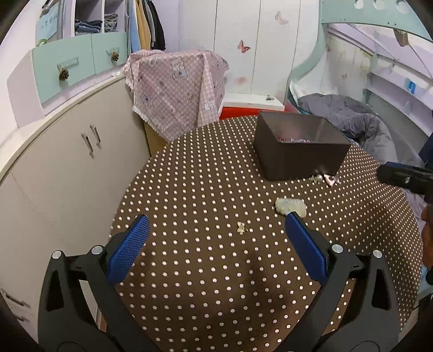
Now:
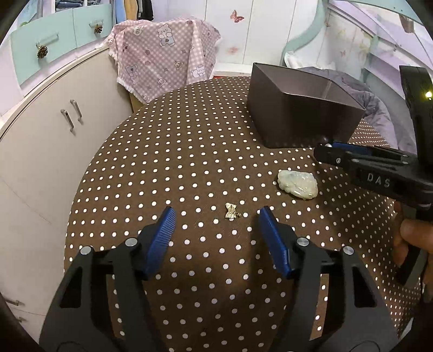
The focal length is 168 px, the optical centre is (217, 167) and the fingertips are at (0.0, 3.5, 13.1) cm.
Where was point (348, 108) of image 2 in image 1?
[336, 145]
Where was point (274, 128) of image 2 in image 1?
[273, 166]
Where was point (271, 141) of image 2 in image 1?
[271, 176]
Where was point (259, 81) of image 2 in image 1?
[262, 126]
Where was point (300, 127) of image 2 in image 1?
[294, 165]
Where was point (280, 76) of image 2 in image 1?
[279, 122]
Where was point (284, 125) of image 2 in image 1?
[281, 164]
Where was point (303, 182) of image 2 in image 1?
[295, 206]
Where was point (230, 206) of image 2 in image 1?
[240, 224]
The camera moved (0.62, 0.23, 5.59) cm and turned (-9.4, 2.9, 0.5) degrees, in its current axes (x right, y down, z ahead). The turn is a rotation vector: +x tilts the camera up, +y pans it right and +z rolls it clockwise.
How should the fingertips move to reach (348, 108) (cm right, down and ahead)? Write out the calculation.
Same point in image 1: (336, 145)
Lens distortion: too large to triangulate
Depth by eye: about 13.6 cm
Right of the camera: about 14.7 cm
Down from the camera: about -6.6 cm
Offset = (right, down, depth) - fingertips = (14.7, -6.6, 13.6) - (0.0, 3.5, 13.1) = (14.7, -10.1, 0.5) cm
Between the fingers? no
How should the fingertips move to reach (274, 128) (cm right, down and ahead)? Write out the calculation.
Same point in image 1: (273, 166)
Lens distortion: small
Without the rotation = (273, 166) rotated by (9.4, -2.9, -0.5) degrees = (264, 138)
Parallax in x = 264 - 274 = -10 px
Pixels from centre = 264 - 217 = 47 px
Depth = (focal length * move right - pixels from centre * move ahead) / parallax = (168 * 0.62 - 47 * 5.59) / (-10) = (104.16 - 262.73) / (-10) = -158.57 / (-10) = 15.9 cm
Right of the camera: about 5.7 cm
Down from the camera: about -3.9 cm
Offset = (right, down, depth) - fingertips = (5.7, -3.9, 15.9) - (0.0, 3.5, 13.1) = (5.7, -7.4, 2.8) cm
Between the fingers? no
